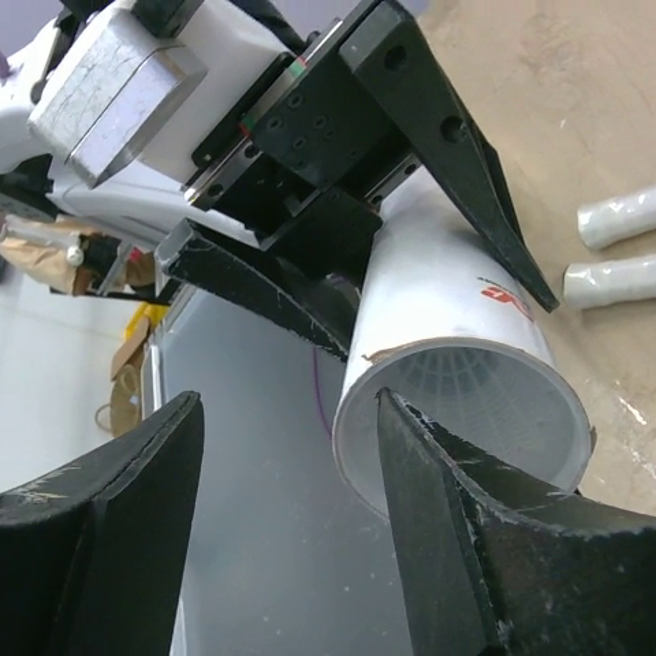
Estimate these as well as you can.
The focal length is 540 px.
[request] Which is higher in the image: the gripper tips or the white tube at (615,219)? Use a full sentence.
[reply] The white tube at (615,219) is higher in the image.
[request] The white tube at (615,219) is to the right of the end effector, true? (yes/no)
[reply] yes
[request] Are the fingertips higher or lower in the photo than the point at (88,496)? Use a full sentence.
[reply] The fingertips are higher in the photo.
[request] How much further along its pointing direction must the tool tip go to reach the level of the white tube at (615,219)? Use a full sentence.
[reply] Measured along the approach axis, the fingertips are short of the white tube at (615,219) by 7.4 inches.
